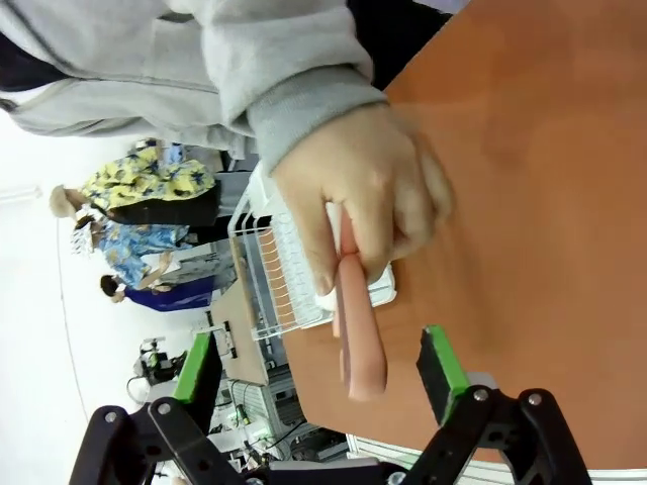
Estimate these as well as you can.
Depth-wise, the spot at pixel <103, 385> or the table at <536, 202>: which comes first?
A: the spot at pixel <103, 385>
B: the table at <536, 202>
B: the table at <536, 202>
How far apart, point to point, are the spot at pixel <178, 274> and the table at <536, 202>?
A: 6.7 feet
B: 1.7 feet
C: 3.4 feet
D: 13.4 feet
D: 13.4 feet
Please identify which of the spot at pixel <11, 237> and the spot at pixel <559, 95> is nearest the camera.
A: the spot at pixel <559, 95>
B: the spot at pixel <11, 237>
A: the spot at pixel <559, 95>
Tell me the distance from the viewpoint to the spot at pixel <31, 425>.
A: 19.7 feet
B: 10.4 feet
B: 10.4 feet
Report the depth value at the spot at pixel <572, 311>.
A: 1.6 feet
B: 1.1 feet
B: 1.1 feet
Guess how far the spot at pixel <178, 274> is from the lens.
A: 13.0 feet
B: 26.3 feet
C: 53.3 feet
A: 13.0 feet
